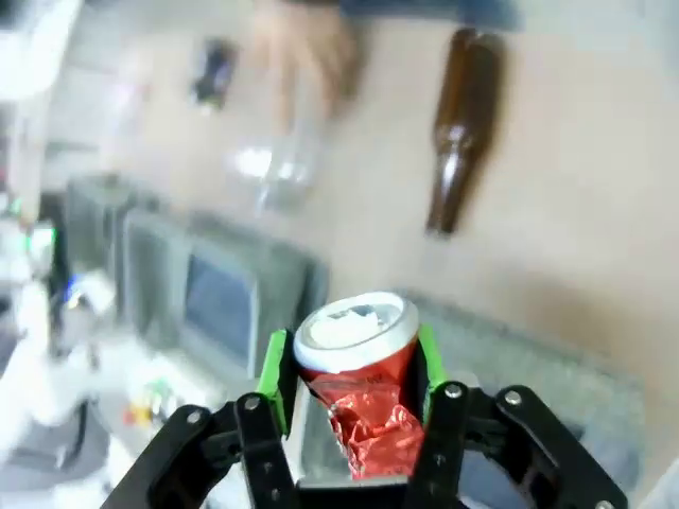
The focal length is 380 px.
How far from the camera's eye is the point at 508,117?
31.8 centimetres

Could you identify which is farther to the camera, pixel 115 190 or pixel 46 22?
pixel 46 22

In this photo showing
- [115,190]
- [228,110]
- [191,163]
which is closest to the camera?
[228,110]

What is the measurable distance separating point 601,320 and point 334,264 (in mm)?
286

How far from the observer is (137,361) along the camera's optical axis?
857 millimetres

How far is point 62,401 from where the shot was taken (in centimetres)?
66.8

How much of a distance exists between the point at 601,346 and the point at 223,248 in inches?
15.27

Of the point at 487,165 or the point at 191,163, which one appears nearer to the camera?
the point at 487,165

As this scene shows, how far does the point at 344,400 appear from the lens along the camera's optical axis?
0.126m

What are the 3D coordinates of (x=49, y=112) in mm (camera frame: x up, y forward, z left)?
(695, 1334, 1347)

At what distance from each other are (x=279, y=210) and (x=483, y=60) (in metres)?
0.300

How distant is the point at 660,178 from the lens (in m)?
0.243

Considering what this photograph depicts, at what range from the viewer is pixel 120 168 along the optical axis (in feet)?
2.496

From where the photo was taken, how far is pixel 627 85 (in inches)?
9.81

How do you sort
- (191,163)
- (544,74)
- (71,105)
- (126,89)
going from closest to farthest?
(544,74)
(191,163)
(126,89)
(71,105)

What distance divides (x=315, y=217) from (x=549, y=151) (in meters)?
0.266

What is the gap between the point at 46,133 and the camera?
134.6 centimetres

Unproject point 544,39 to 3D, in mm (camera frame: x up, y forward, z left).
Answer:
(212, 288, -195)

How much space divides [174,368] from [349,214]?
341mm

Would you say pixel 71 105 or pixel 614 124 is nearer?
pixel 614 124

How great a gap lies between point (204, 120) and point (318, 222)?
291 millimetres

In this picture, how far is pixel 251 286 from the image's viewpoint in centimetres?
36.0

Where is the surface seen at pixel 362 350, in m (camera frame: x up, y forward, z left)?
(-0.029, 0.127, -0.007)
